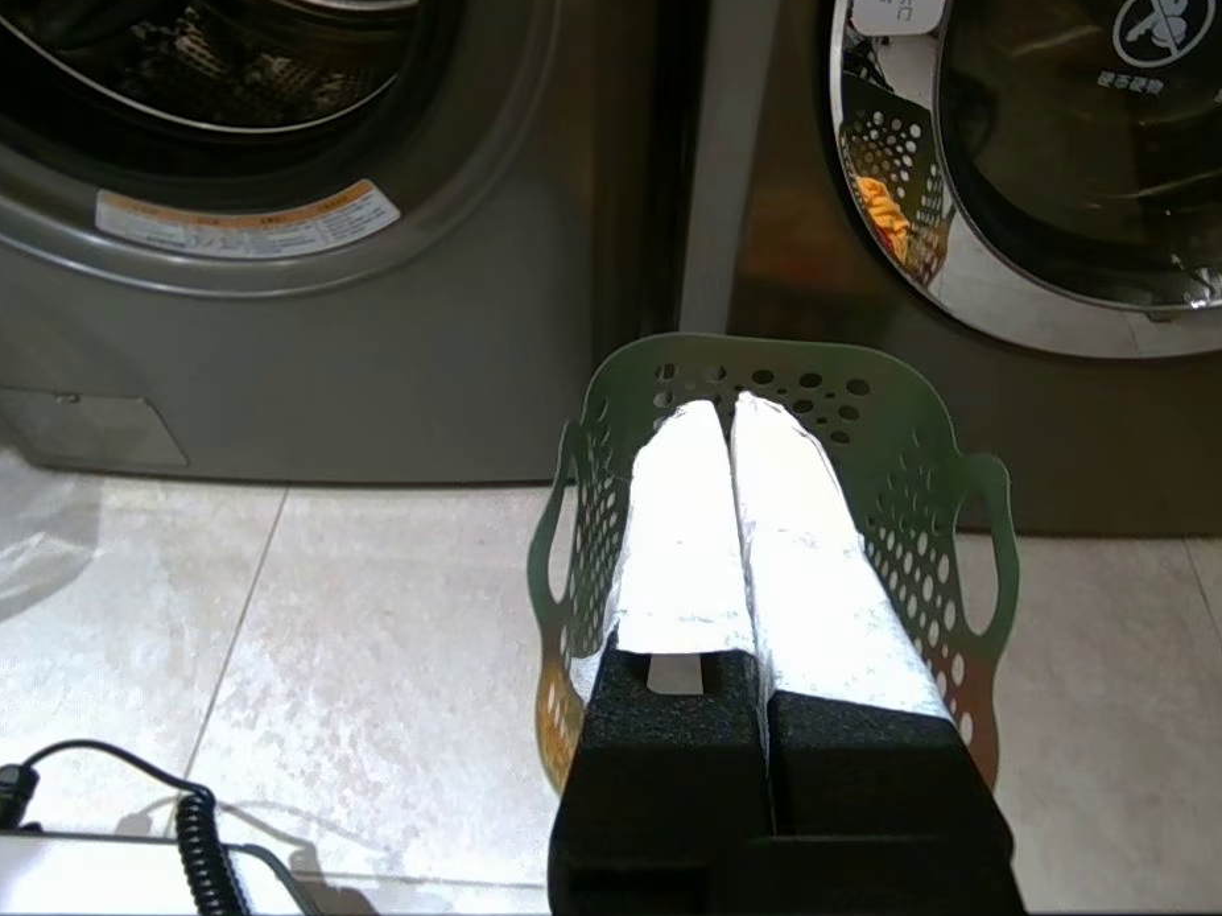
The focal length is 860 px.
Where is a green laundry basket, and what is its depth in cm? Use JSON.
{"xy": [855, 393], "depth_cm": 73.4}
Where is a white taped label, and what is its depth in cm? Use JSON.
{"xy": [298, 231], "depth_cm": 72.0}
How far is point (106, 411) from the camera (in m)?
0.850
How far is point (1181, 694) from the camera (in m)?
0.862
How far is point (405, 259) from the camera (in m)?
0.718
